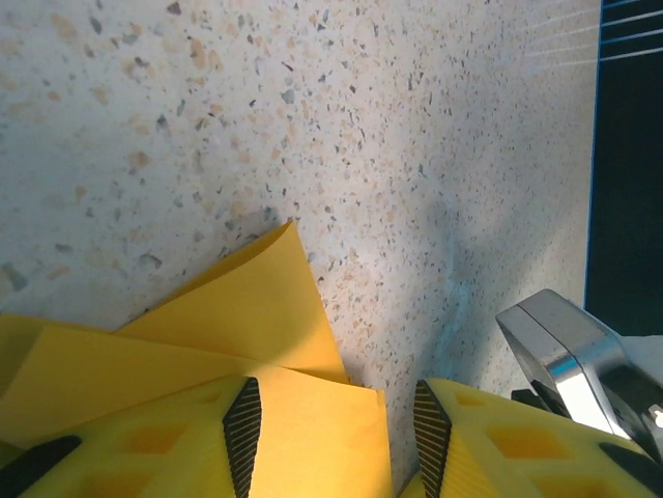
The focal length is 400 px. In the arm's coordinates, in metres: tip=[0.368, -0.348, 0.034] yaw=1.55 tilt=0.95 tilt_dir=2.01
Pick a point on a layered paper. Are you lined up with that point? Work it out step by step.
Layered paper: at (250, 312)
Spot straight below the gripper: (279, 374)
Gap right in the picture ≈ -0.008 m
Gap up in the picture ≈ 0.018 m
Picture right, in the arm's axes = (cos(yaw), sin(yaw)) = (cos(1.55), sin(1.55)) = (0.021, 1.000)
Picture up, in the arm's axes = (-sin(yaw), cos(yaw)) = (-1.000, 0.021)
Move = gap right × picture right + gap up × picture up = -0.008 × (0.021, 1.000) + 0.018 × (-1.000, 0.021) = (-0.018, -0.008) m
Target = tip + move = (0.368, -0.348) + (-0.018, -0.008) = (0.350, -0.356) m
Length of the move = √((-0.018)² + (-0.008)²) = 0.01970 m
Lined up (within 0.02 m)? 0.01970 < 0.02, so yes
